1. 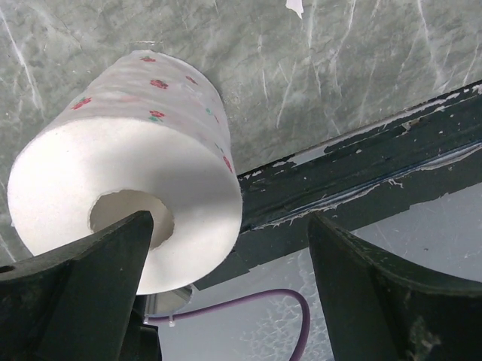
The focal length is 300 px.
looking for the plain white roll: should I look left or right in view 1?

left

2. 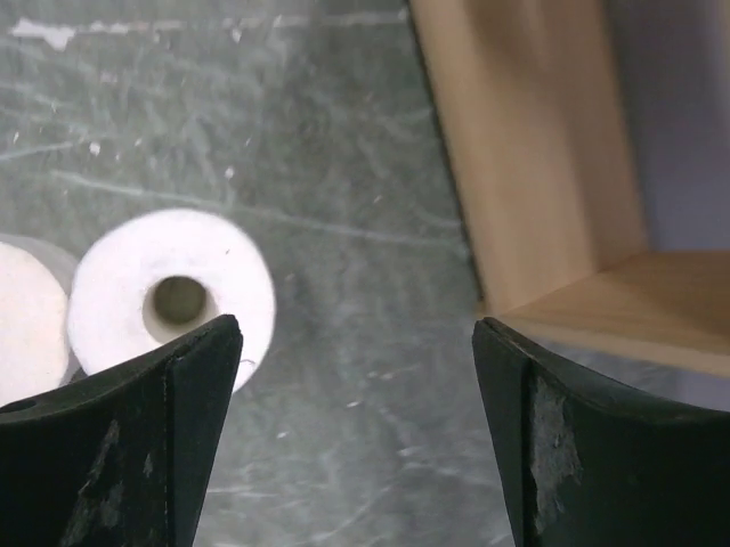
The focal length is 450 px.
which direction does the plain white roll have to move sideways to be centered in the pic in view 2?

right

